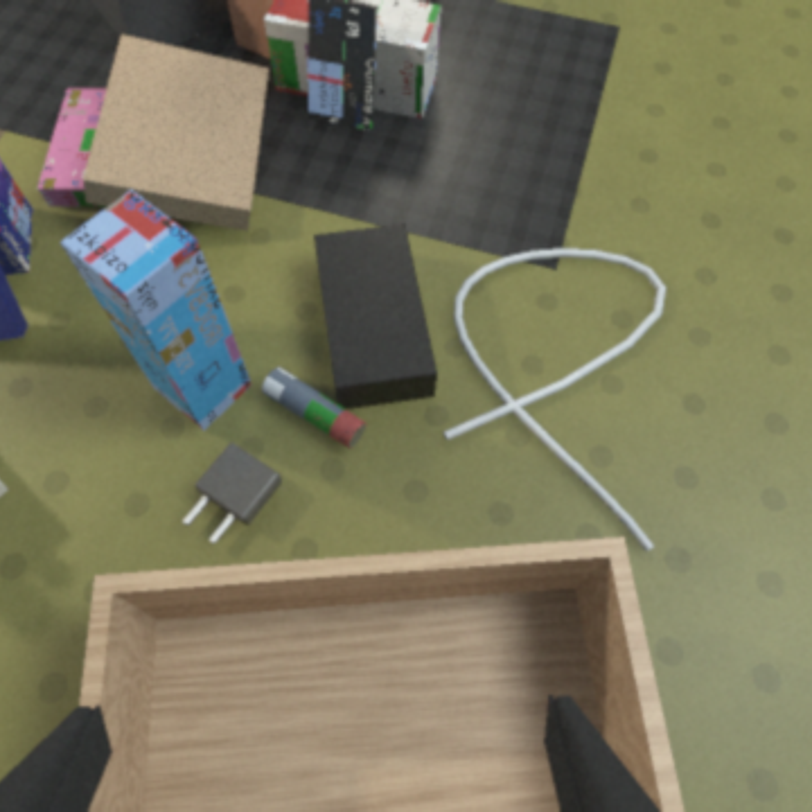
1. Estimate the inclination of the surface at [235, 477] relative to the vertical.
approx. 90 deg
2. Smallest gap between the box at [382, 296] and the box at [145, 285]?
approx. 0.05 metres
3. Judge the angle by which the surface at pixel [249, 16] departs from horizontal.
approx. 90 deg
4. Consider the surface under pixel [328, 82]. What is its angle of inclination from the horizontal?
approx. 72 deg
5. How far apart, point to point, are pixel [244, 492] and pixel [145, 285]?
approx. 0.14 metres
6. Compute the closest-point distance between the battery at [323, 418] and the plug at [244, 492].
approx. 0.04 metres
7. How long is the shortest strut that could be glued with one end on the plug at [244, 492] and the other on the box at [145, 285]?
approx. 0.02 metres
